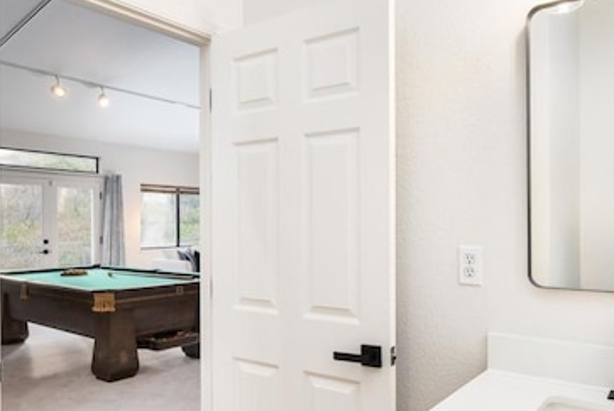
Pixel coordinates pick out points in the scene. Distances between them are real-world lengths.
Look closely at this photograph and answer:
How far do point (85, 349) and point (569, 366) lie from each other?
16.9 ft

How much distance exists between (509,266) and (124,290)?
3397 mm

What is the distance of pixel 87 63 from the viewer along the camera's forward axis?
5.37 meters

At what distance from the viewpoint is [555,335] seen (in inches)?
55.6

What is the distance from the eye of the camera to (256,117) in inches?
71.7

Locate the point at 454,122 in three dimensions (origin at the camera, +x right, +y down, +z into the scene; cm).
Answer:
(47, -26, 162)

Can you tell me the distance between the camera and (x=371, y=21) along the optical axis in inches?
61.3

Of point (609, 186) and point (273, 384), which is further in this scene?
point (273, 384)

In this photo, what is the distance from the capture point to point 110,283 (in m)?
4.72

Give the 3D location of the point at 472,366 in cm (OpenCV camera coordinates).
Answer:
(53, 51, 155)

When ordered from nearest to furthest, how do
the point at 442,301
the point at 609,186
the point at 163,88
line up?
the point at 609,186
the point at 442,301
the point at 163,88

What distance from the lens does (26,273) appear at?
18.6 ft

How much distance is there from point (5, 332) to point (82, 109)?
9.77ft

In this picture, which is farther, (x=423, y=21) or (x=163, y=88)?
(x=163, y=88)

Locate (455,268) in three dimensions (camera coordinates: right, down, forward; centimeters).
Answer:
(48, 20, 160)

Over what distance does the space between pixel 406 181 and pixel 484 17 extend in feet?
1.83

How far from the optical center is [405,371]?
1.69 m

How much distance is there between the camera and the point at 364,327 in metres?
1.53

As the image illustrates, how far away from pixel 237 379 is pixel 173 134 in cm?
686

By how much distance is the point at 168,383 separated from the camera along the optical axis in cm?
421

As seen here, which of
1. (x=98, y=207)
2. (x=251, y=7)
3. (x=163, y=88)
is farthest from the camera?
(x=98, y=207)

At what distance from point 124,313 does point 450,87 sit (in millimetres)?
3474

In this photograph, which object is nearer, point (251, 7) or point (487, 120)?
point (487, 120)
